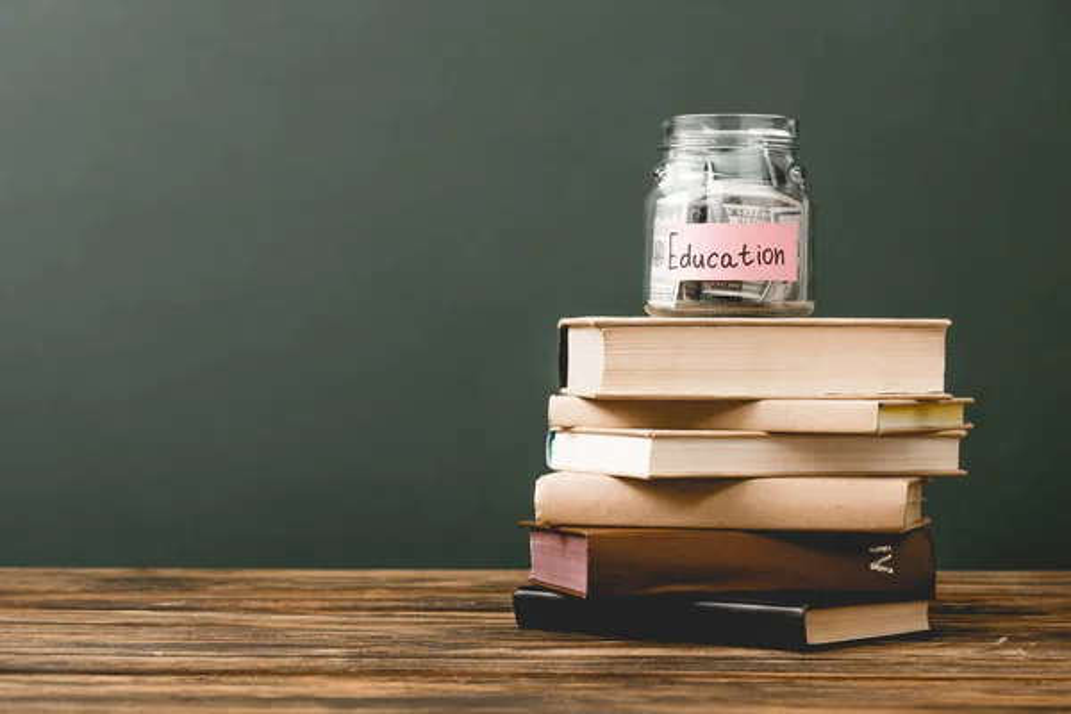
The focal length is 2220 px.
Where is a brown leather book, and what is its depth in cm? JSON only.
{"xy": [734, 563], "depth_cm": 116.9}
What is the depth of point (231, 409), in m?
1.525
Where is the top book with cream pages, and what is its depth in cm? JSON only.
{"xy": [752, 357], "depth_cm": 117.5}
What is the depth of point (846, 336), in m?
1.179
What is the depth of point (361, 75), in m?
1.522
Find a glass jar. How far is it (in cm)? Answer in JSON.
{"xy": [729, 220], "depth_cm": 119.8}
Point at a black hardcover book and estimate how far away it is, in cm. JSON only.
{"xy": [716, 618], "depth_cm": 116.4}
